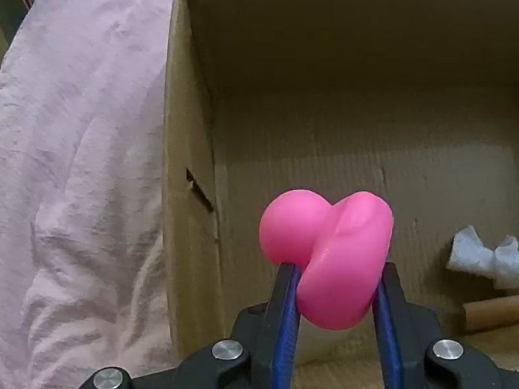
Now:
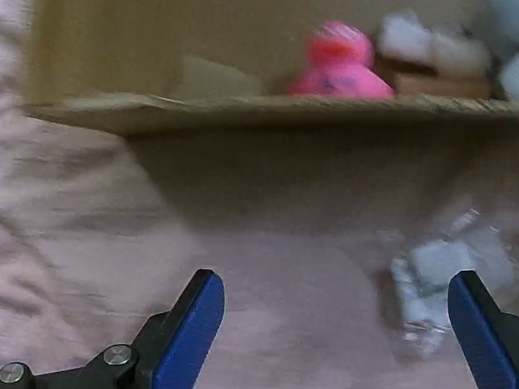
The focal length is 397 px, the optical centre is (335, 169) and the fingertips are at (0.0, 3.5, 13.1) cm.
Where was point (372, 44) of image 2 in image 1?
[438, 265]
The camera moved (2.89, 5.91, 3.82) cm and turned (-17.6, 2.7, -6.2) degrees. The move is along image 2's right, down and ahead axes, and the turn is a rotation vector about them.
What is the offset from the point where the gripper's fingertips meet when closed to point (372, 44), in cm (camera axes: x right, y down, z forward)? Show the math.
In image 1: (438, 265)
Lens distortion: too large to triangulate
Depth by eye ≈ 20.8 cm
Right of the camera ≈ 2.0 cm
Down from the camera ≈ -6.8 cm
Offset = (right, down, depth) - fingertips = (2.0, -6.8, 20.8) - (0.0, 3.5, 13.1) = (2.0, -10.3, 7.7) cm
Between the fingers? no
